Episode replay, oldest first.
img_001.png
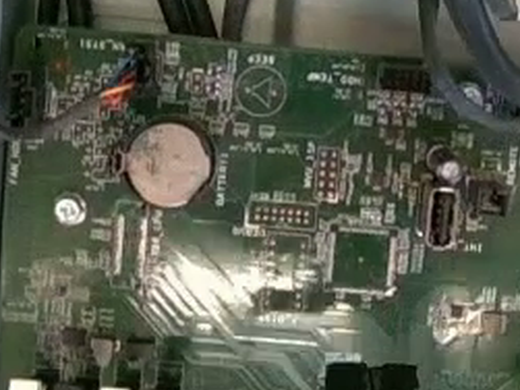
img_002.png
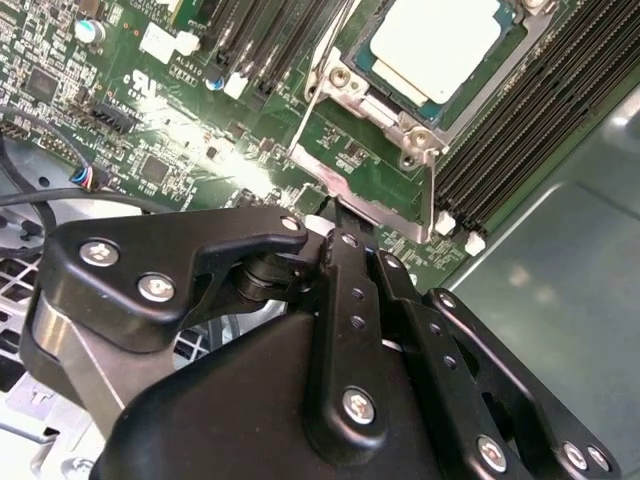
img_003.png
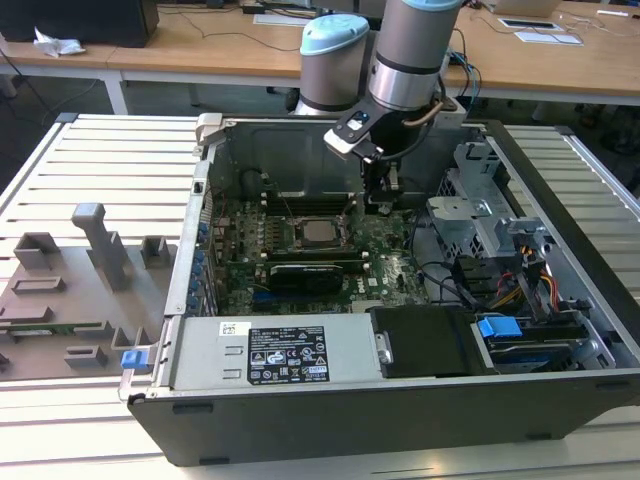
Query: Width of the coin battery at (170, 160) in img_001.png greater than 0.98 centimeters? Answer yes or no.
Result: yes
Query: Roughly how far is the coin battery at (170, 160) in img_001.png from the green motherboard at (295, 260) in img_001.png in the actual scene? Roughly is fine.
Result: 4 centimeters
